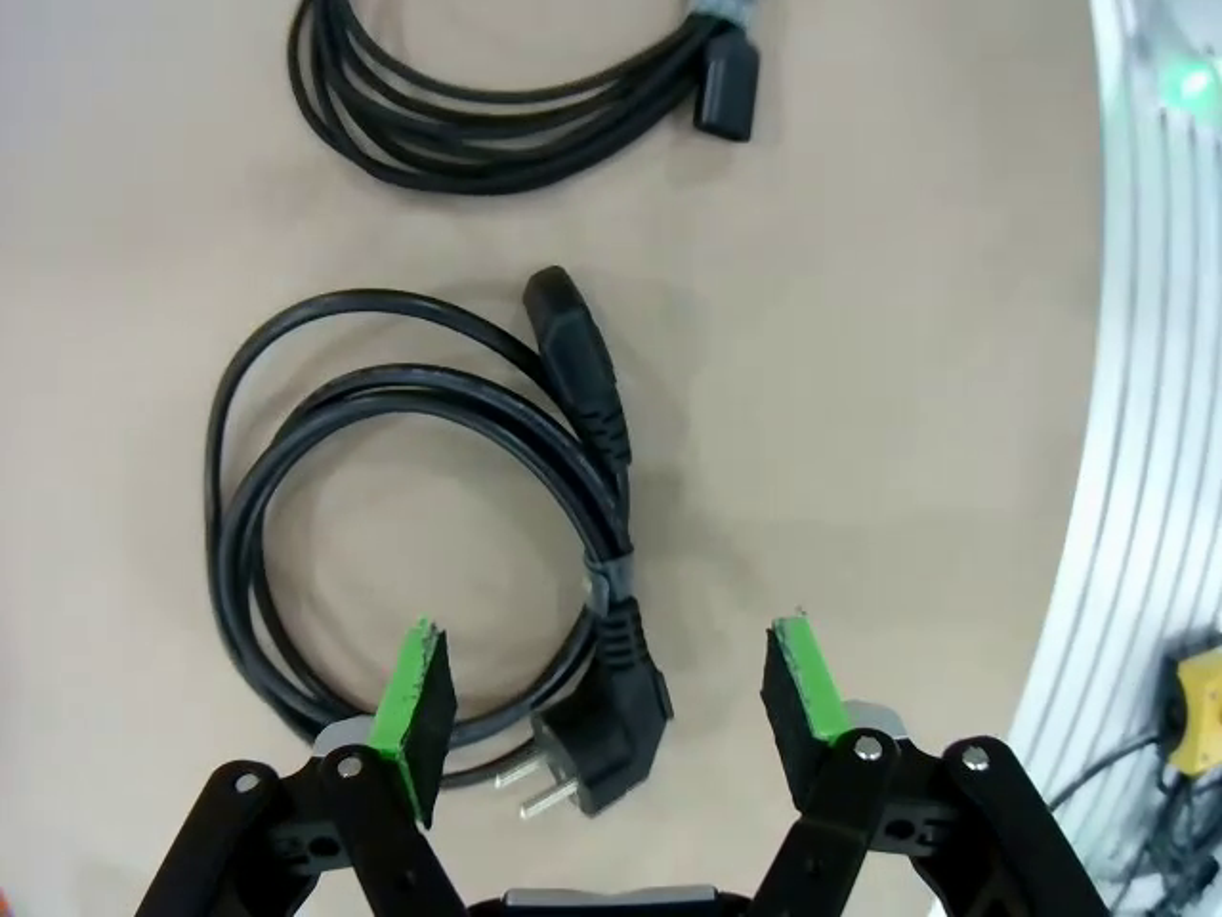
[INFO] physical length of the plug at pixel (575, 354): 6 centimetres
[INFO] the plug at pixel (575, 354) real width: 2 centimetres
[INFO] the plug at pixel (575, 354) depth value: 18 centimetres
